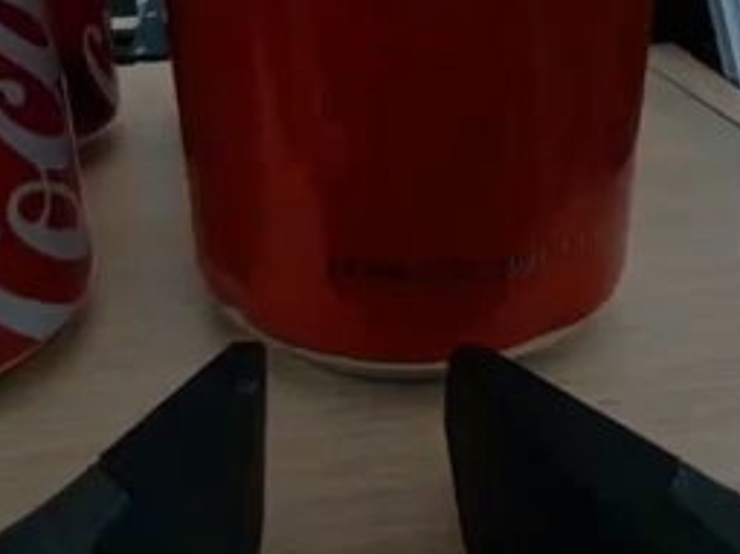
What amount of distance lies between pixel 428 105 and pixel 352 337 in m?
0.034

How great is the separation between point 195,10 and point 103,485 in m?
0.066

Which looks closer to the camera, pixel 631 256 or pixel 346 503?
pixel 346 503

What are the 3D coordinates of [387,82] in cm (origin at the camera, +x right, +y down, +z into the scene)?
(0.2, -2.2, 10.7)

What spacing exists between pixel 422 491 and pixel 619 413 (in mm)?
33

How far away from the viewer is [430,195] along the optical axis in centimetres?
11.4

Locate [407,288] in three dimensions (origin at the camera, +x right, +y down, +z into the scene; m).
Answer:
(0.004, 0.001, 0.121)

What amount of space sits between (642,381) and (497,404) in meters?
0.056

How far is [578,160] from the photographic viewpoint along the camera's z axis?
0.392 feet

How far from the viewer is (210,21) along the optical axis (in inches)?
4.45

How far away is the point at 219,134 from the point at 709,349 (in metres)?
0.080

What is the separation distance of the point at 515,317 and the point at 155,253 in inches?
3.02

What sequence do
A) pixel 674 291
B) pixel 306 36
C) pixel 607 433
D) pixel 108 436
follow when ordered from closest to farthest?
pixel 607 433 → pixel 306 36 → pixel 108 436 → pixel 674 291

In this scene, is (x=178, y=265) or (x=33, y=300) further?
(x=178, y=265)

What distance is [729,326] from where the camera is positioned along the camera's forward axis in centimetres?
15.2

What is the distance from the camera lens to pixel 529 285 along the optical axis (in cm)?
12.5

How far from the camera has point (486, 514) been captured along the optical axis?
0.094 meters

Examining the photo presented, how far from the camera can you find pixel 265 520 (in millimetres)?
112

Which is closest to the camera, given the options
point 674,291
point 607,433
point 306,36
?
point 607,433

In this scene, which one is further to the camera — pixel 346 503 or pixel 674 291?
pixel 674 291

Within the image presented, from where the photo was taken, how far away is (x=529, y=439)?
0.272 feet

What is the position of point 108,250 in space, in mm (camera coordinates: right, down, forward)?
(-50, -5, 176)

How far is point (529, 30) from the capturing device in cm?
10.6
